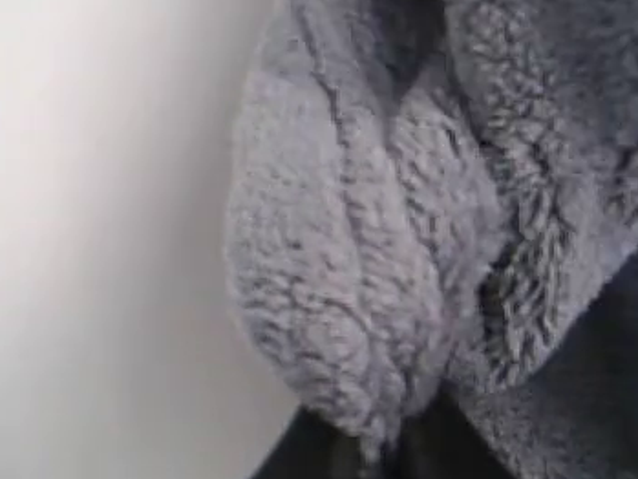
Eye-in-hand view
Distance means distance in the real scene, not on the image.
1. how far point (x=397, y=313) from point (x=85, y=388)
No need to be exact. Say it as you would aloud.
Eleven centimetres.
2. How far off is point (x=110, y=15) from whoever took this picture? No need to be exact. Say it as you would aloud.
Eighteen centimetres.
3. Could you estimate how far point (x=397, y=313) is from the camera? No need to be exact. Say it as you would aloud.
Ten centimetres.
4. Along the viewing direction, how far away is point (x=214, y=457)? No need to be exact. Say it as you would aloud.
Twenty centimetres.
5. Would you say point (x=85, y=388) sits under 30 centimetres away from the camera? Answer yes or no.
Yes.
